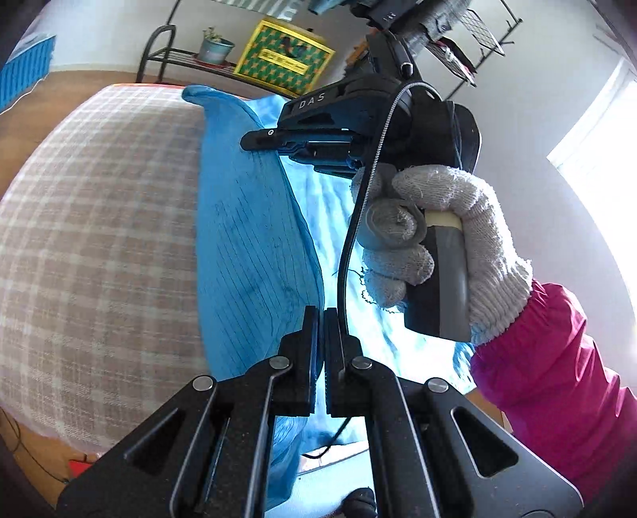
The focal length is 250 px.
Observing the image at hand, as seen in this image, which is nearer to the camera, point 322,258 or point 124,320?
point 124,320

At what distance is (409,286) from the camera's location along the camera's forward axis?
0.12 metres

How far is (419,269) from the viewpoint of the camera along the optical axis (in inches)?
4.54

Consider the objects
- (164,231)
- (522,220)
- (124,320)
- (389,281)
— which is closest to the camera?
(389,281)

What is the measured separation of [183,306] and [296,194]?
22.6 centimetres

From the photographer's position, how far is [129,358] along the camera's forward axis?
0.490 feet

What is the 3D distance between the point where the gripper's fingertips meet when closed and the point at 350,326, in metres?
0.15

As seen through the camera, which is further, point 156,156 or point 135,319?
point 156,156

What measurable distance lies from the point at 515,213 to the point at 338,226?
1262mm

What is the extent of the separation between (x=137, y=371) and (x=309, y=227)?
26.7 cm

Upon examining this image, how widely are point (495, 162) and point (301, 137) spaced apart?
5.049 ft

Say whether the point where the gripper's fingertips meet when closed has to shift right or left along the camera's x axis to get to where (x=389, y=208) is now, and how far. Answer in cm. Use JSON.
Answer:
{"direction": "right", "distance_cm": 3.6}

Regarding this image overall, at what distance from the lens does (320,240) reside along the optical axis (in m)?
0.32

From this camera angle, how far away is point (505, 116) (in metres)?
1.05

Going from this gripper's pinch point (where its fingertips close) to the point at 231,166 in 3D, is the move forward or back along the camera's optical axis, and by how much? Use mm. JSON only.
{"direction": "forward", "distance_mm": 70}

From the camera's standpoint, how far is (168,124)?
0.33 m

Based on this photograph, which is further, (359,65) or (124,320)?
(359,65)

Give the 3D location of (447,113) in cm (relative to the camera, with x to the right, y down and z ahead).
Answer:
(6.5, -7.0, 9.7)

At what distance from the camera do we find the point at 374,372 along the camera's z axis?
73 millimetres

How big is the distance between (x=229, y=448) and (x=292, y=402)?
26 mm

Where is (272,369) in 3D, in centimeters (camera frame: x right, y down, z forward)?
(-1.5, 3.9, 7.4)

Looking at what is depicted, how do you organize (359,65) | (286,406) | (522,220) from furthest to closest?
(522,220), (359,65), (286,406)

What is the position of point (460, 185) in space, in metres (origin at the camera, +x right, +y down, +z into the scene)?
(0.067, -0.032, 0.101)

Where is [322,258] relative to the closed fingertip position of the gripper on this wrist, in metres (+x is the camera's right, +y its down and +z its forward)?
(0.004, -0.028, 0.175)

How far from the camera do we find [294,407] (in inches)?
2.55

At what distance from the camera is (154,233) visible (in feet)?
0.74
